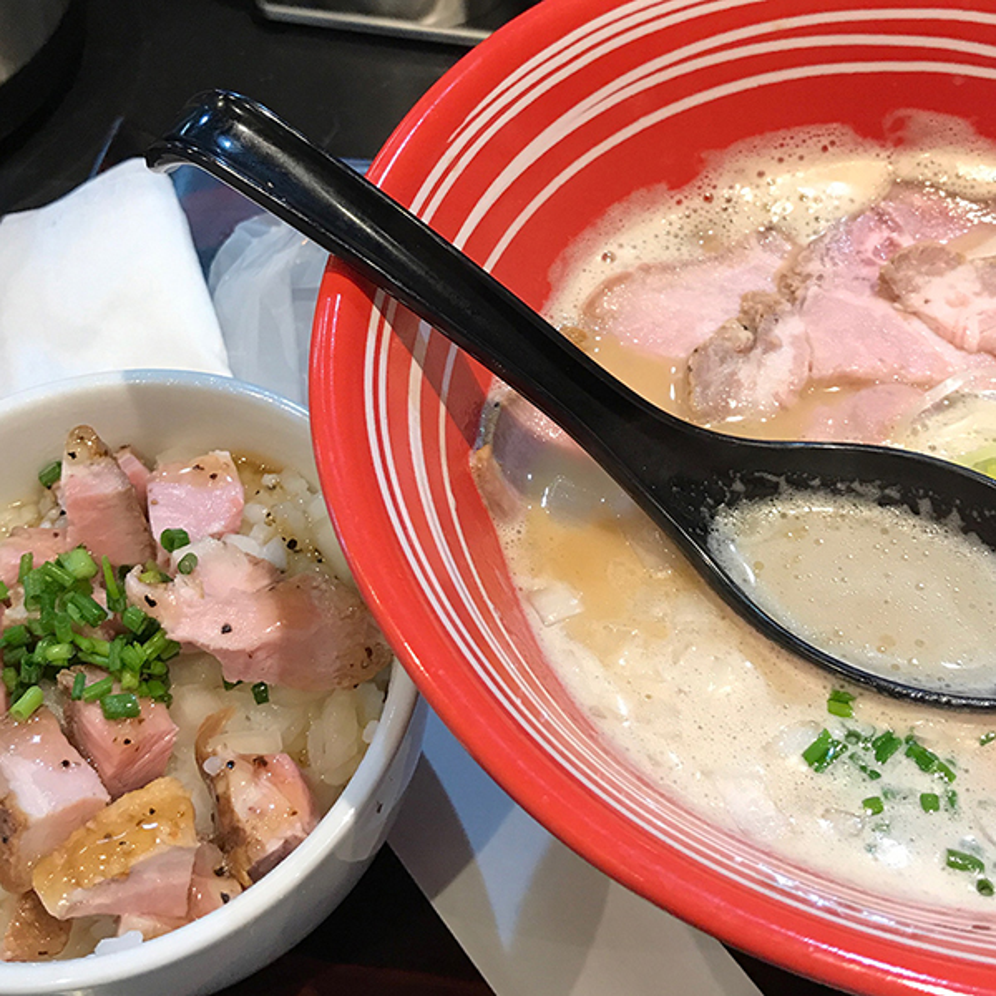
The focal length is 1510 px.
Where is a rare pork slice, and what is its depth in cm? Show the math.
Position in the image: (266, 620)
Edge pixels: (126, 580), (389, 659)
Size in the image = sqrt((389 - 126)**2 + (659 - 580)**2) = 275 px
Physical size ~ 5.3 cm
Distance from the camera = focal length * physical size / size in the image = 1510 * 5.3 / 275 = 29.1 cm
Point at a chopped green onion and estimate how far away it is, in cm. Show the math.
Position in the image: (112, 586)
Edge pixels: (103, 556), (120, 611)
Size in the image = sqrt((120 - 103)**2 + (611 - 556)**2) = 58 px
Physical size ~ 1.1 cm
Distance from the camera = focal length * physical size / size in the image = 1510 * 1.1 / 58 = 28.6 cm
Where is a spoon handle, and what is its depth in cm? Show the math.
Position in the image: (425, 281)
Edge pixels: (186, 107), (684, 465)
Size in the image = sqrt((684 - 186)**2 + (465 - 107)**2) = 613 px
Physical size ~ 10.0 cm
Distance from the camera = focal length * physical size / size in the image = 1510 * 10.0 / 613 = 24.6 cm
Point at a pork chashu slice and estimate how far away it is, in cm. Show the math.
Position in the image: (125, 859)
Edge pixels: (45, 905), (193, 817)
Size in the image = sqrt((193 - 45)**2 + (905 - 817)**2) = 172 px
Physical size ~ 3.0 cm
Distance from the camera = focal length * physical size / size in the image = 1510 * 3.0 / 172 = 26.3 cm
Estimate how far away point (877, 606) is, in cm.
27.3
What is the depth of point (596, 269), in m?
0.312
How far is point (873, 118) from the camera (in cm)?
31.4
